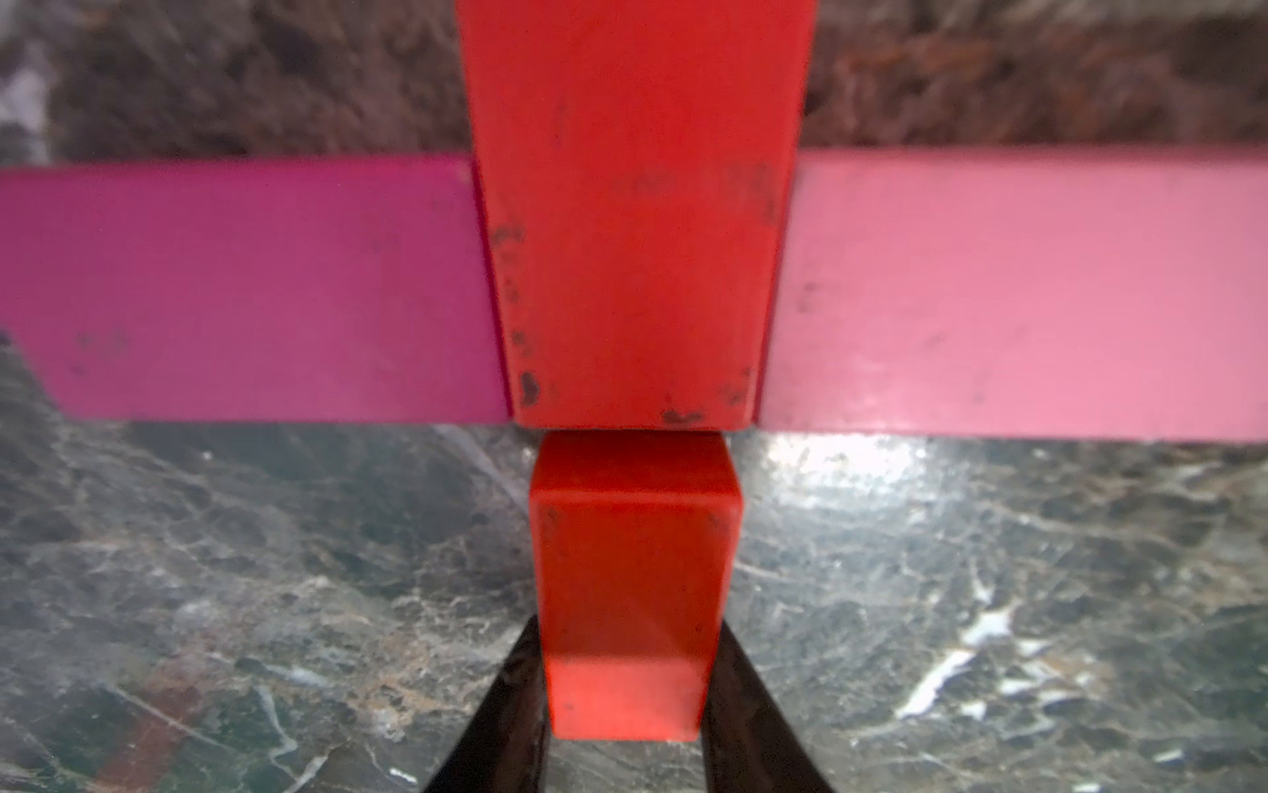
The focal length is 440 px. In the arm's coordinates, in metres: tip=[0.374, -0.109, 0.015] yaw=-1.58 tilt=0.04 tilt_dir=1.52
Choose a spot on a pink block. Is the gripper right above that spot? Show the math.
Pink block: at (1037, 293)
Spot straight below the gripper: (623, 635)
Offset right in the image ≈ 0.043 m
Offset up in the image ≈ 0.075 m
Image right, in the arm's axes = (cos(yaw), sin(yaw)) = (cos(-1.58), sin(-1.58)) = (-0.009, -1.000)
Image up, in the arm's axes = (-sin(yaw), cos(yaw)) = (1.000, -0.009)
Move = offset right × image right + offset up × image up = 0.043 × (-0.009, -1.000) + 0.075 × (1.000, -0.009) = (0.075, -0.044) m
Target = tip + move = (0.374, -0.109) + (0.075, -0.044) = (0.449, -0.153) m
Length of the move = √(0.075² + (-0.044)²) = 0.087 m
Lined up (within 0.02 m)? 0.087 ≥ 0.02, so no
